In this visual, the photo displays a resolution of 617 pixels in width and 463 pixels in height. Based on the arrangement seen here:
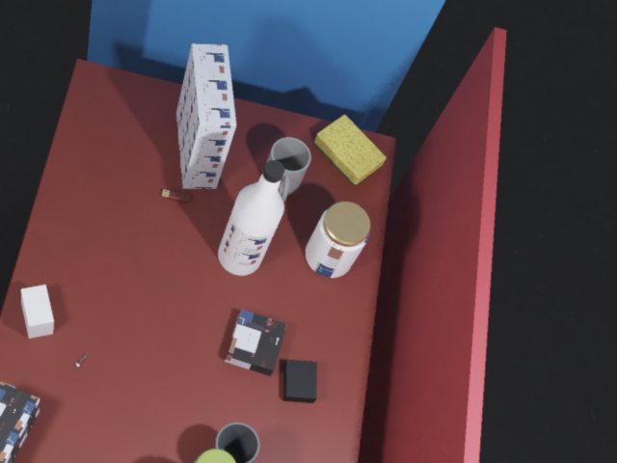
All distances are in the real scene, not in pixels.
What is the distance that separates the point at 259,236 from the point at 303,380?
9.71 inches

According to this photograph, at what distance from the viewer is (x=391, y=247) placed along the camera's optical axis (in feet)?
7.044

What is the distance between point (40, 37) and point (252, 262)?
155.5 cm

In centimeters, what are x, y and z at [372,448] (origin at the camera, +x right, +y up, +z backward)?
(11.3, -38.1, -192.5)

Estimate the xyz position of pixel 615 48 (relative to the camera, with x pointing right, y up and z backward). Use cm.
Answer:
(100.2, 59.6, -357.3)

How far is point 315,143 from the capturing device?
2008mm

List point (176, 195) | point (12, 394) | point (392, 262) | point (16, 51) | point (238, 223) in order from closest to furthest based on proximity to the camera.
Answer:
point (12, 394)
point (238, 223)
point (176, 195)
point (392, 262)
point (16, 51)

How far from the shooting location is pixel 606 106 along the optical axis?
3.454 m

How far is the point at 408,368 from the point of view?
180.9 centimetres

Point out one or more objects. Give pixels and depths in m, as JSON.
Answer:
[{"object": "cup", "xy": [238, 442], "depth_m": 1.695}, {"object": "bottle", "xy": [253, 222], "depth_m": 1.695}]

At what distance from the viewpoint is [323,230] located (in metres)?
1.801

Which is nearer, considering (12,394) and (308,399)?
(12,394)

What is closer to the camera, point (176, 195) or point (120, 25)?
point (176, 195)

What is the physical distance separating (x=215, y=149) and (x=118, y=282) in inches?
10.65

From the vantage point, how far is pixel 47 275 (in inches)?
70.20

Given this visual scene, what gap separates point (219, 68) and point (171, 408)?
1.814 feet

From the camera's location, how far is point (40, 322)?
1.691 meters

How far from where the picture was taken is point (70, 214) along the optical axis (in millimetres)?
1840
